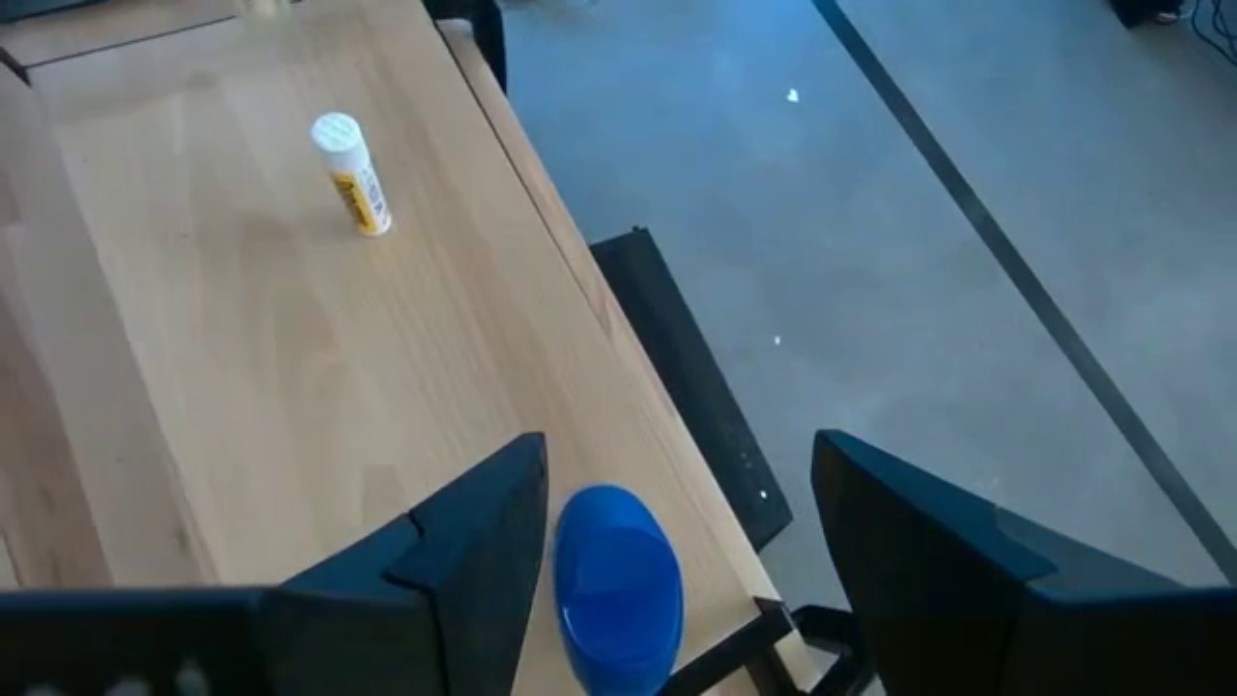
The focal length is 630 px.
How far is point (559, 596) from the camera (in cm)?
19.9
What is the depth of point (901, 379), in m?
1.443
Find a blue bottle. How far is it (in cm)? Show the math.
Pixel: (619, 582)
Edges: (555, 589), (683, 589)
Span in pixels = 683 - 555 = 128 px
Actual span ≈ 4.0 cm
Depth = focal length · actual span / span in pixels = 630 · 4.0 / 128 = 19.7 cm
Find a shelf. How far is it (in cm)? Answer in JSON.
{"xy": [254, 329], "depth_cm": 28.6}
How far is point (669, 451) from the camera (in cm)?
30.3
